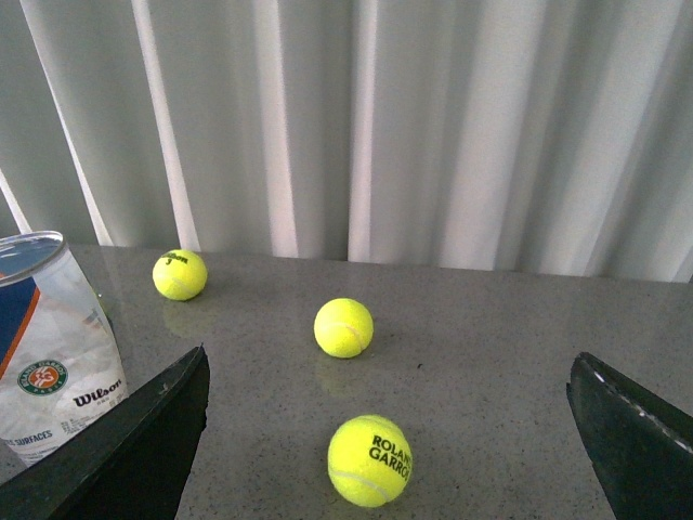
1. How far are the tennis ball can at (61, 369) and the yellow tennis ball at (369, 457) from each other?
~22.1 cm
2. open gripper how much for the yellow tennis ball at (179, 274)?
~6.7 cm
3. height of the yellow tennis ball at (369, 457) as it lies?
~6.7 cm
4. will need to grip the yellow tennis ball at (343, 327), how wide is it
~6.6 cm
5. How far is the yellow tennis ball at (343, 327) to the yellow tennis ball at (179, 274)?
~23.7 cm
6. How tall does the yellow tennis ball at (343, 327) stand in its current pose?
~6.3 cm
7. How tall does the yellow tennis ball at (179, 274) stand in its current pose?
~6.4 cm
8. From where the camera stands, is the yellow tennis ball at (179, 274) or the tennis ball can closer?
The tennis ball can
